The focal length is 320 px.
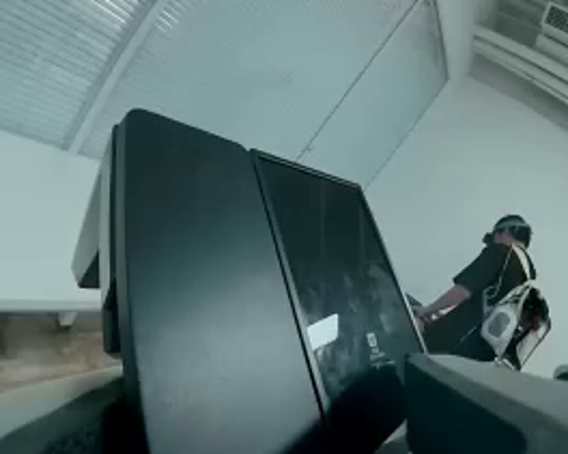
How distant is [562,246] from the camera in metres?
2.085

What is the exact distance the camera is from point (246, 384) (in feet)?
0.317

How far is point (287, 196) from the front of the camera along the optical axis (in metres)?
0.131

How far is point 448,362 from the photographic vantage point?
0.101 metres

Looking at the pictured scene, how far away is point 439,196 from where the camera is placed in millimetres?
2463

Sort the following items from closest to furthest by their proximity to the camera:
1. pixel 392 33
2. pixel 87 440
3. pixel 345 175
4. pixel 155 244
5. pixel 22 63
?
1. pixel 87 440
2. pixel 155 244
3. pixel 22 63
4. pixel 392 33
5. pixel 345 175

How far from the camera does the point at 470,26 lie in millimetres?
2103

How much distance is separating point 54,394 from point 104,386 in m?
0.015

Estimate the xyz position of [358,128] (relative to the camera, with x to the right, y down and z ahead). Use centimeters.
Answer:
(48.4, -64.0, 201.9)

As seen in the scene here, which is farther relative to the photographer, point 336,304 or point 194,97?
point 194,97

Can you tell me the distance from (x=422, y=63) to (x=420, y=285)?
5.401 ft

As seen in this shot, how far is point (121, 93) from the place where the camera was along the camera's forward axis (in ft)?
3.095

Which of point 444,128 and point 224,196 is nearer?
point 224,196

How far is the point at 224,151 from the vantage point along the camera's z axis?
0.402 feet

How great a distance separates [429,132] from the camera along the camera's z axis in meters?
2.566

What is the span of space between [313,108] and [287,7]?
0.575 metres

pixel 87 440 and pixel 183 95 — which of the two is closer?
pixel 87 440

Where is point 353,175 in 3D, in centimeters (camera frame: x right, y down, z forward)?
(52.9, -38.8, 239.8)

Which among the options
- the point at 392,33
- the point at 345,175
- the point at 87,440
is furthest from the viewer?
the point at 345,175

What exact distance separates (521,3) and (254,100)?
251.5 centimetres

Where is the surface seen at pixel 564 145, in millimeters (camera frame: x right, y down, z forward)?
(2333, -646, 2160)

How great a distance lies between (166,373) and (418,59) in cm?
242.1

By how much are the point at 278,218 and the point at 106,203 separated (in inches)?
2.46
